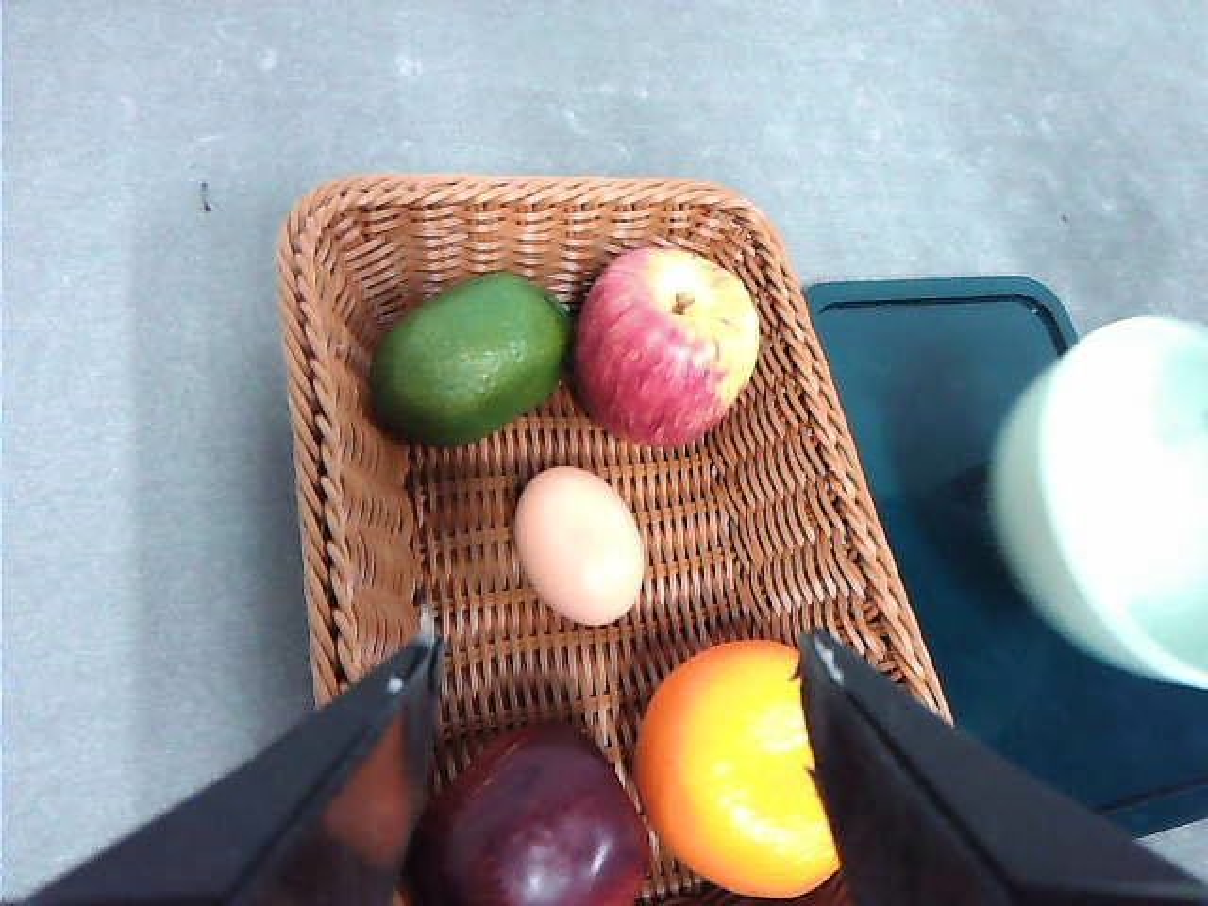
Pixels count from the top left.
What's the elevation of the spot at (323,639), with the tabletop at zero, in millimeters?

64 mm

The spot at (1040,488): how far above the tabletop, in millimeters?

74 mm

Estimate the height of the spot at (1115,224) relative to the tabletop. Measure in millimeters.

0 mm

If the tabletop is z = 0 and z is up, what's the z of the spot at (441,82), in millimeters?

0 mm

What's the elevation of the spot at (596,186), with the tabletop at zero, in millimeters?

66 mm

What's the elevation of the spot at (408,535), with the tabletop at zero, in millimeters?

17 mm

